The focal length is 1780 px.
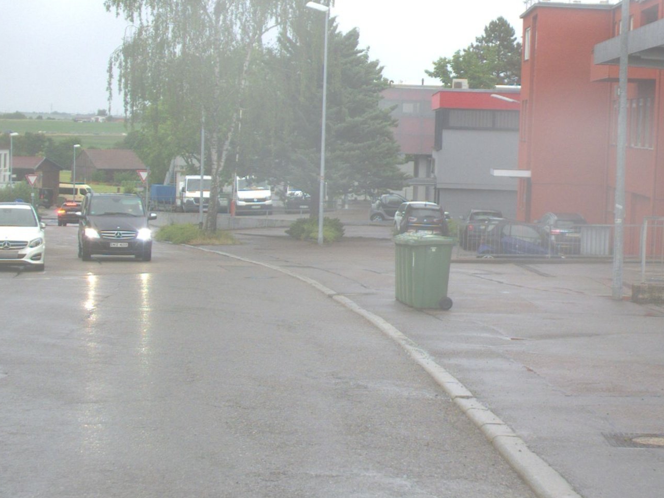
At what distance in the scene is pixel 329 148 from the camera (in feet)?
218

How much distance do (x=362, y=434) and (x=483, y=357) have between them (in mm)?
5846

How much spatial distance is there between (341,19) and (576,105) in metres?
11.2

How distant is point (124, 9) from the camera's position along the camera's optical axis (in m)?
65.4

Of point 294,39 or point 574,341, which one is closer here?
point 574,341

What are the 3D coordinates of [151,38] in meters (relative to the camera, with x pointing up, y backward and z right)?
(7.59, -64.92, -6.58)

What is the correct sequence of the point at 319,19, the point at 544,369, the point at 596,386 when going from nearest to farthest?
the point at 596,386 → the point at 544,369 → the point at 319,19

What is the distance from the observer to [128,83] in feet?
219

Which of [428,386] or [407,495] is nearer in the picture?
[407,495]

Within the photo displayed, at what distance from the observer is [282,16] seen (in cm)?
6461

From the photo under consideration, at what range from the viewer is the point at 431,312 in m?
25.8

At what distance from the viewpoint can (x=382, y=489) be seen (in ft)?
32.3

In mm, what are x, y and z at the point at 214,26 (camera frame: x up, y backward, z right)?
(8228, -66395, -4369)

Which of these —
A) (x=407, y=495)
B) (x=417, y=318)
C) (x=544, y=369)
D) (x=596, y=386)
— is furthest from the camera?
(x=417, y=318)

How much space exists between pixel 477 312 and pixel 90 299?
709 centimetres

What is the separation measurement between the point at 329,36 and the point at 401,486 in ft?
181

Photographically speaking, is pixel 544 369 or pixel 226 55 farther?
pixel 226 55

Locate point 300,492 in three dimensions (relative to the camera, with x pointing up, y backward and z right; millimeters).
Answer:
(-1330, -9793, -176)

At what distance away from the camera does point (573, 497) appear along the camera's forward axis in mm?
9268

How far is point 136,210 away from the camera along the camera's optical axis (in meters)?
49.9

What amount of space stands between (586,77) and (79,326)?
49.7m

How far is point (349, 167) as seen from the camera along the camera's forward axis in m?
66.4

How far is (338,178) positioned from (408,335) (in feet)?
136
